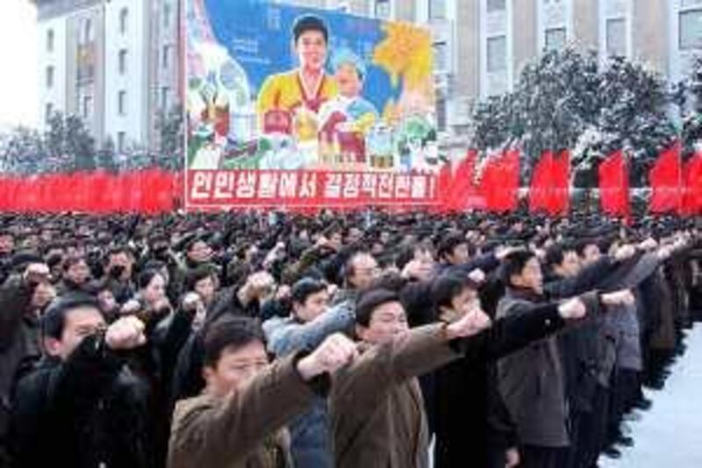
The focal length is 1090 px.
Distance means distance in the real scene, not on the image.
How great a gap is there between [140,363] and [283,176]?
12.1 m

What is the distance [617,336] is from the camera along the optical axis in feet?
22.5

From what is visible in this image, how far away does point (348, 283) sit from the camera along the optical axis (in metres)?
5.77

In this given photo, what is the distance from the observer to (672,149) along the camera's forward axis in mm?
17453

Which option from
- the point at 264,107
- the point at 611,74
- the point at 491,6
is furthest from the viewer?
the point at 491,6

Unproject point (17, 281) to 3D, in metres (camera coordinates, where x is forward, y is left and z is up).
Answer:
(4.63, 1.42, -0.20)

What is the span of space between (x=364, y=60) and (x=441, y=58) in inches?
821

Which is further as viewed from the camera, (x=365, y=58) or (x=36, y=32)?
(x=36, y=32)

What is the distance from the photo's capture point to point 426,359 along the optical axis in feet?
9.29

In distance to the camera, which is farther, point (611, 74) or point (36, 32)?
point (36, 32)

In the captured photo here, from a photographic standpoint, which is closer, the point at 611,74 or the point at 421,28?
the point at 421,28

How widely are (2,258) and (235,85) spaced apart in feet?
24.7

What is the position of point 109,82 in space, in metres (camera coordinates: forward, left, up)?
(50.59, 11.24, 7.02)

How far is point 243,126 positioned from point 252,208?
158 centimetres

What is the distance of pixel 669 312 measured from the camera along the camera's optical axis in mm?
9039

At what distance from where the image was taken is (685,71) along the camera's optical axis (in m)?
32.2

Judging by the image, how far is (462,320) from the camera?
8.89 feet

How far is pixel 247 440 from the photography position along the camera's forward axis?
2.40m

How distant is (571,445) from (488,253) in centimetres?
144

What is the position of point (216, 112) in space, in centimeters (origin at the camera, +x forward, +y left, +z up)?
(1496, 185, 166)

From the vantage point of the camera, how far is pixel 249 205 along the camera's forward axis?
52.0 feet

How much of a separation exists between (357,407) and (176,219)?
11.7 meters

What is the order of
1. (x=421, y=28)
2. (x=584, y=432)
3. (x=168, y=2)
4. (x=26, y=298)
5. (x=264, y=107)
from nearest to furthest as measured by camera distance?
(x=26, y=298) < (x=584, y=432) < (x=264, y=107) < (x=421, y=28) < (x=168, y=2)
